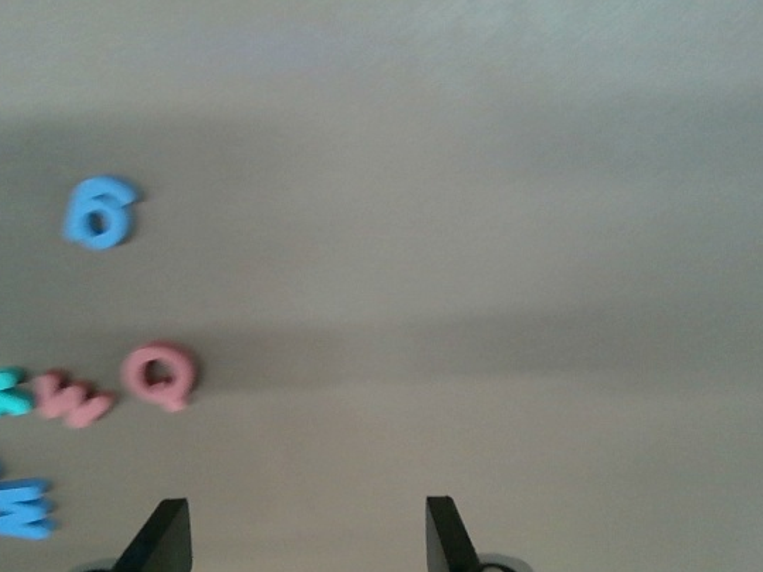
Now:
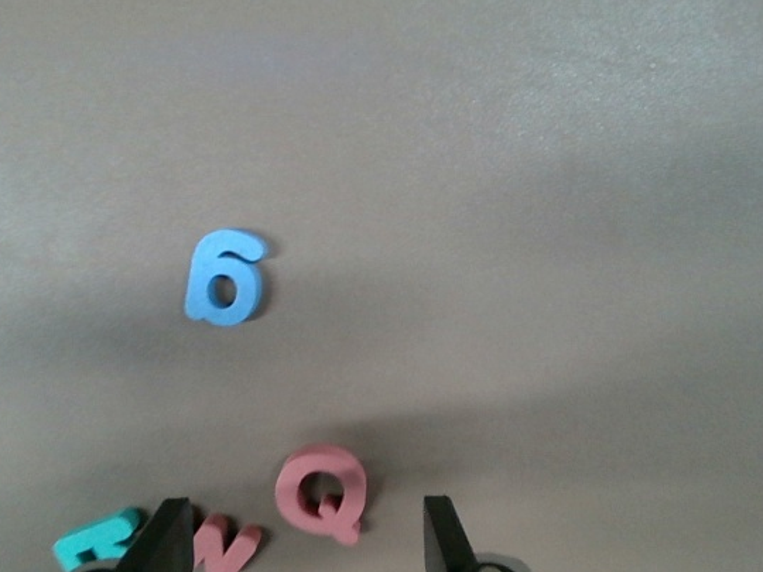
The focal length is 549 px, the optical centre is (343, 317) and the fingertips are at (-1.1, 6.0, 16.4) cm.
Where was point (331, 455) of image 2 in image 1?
[171, 348]
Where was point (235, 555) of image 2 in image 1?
[92, 409]
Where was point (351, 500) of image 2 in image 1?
[181, 381]
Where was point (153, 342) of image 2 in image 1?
[32, 253]
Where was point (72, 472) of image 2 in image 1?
out of view
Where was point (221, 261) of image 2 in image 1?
[95, 202]
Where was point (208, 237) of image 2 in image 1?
[85, 182]
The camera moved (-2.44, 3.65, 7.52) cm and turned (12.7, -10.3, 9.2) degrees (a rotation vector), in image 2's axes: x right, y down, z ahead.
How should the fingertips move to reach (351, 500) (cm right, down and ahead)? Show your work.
Same point in image 1: (181, 381)
Lens distortion: small
With the camera's turn undone = (181, 381) rotated by (-12.7, 10.3, -9.2) degrees = (300, 523)
Shift in x = 300 - 351 = -51 px
Pixels from centre = 300 - 343 = -43 px
Depth = (focal length · move right - pixels from centre · move ahead) / shift = (549 · (-2.44) - (-43) · 7.52) / (-51) = (-1339.56 - (-323.36)) / (-51) = -1016.2 / (-51) = 19.9 cm
Right of the camera = (x - centre x) · depth / focal length = (351 - 343) · 19.9 / 549 = 0.3 cm
Down from the camera = (y - centre y) · depth / focal length = (500 - 317) · 19.9 / 549 = 6.6 cm
Offset = (right, down, depth) - fingertips = (0.3, 6.6, 19.9) - (-1.1, 6.0, 16.4) = (1.4, 0.6, 3.5) cm
Between the fingers? no
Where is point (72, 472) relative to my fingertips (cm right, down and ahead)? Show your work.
Same point in image 1: out of view, so can't triangulate
Depth by eye ≈ 21.0 cm
Right of the camera ≈ -10.5 cm
Down from the camera ≈ 6.0 cm
Offset = (right, down, depth) - fingertips = (-10.5, 6.0, 21.0) - (-1.1, 6.0, 16.4) = (-9.4, 0.0, 4.6) cm
Between the fingers? no
